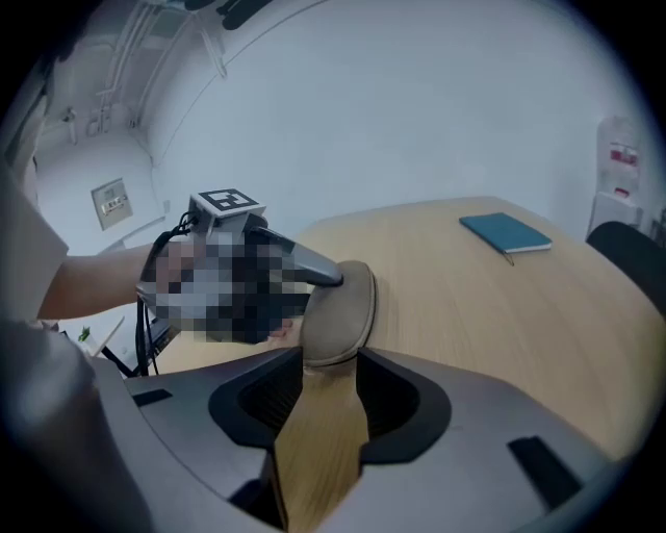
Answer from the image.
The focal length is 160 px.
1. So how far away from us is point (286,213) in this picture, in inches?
Approximately 42.5 in.
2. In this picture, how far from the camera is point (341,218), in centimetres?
Approximately 84.3 cm.
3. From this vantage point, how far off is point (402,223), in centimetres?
Approximately 50.3 cm.
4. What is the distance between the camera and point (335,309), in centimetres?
Approximately 14.6 cm.
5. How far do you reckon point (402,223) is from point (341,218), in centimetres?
Approximately 40.7 cm.
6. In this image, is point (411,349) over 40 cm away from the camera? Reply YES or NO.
NO.
